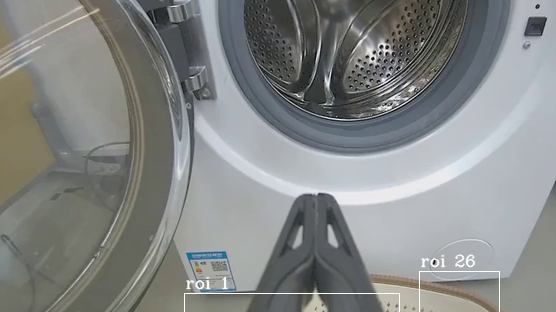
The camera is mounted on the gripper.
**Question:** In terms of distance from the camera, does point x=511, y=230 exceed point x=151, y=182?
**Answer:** Yes.

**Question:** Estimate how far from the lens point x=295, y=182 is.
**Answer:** About 51.6 cm.

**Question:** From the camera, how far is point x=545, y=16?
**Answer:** About 36.9 cm.

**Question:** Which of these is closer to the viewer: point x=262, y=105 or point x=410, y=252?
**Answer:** Point x=262, y=105.

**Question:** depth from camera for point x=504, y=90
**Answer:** About 42.0 cm.

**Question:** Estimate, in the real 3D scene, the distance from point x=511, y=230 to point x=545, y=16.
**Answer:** About 33.9 cm.

